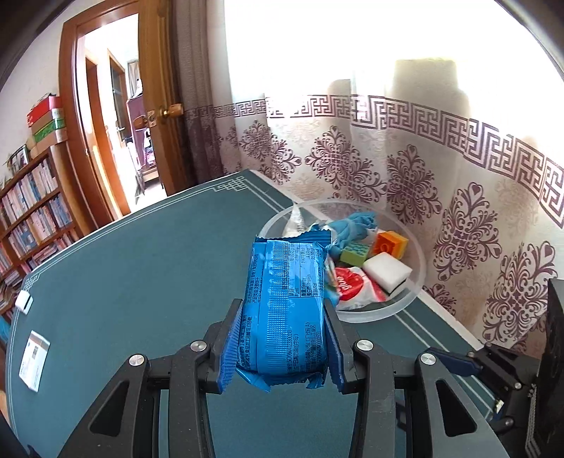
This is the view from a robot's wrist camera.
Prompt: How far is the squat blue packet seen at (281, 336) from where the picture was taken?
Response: 9.8 centimetres

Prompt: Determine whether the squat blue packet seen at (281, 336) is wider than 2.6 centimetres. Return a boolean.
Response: True

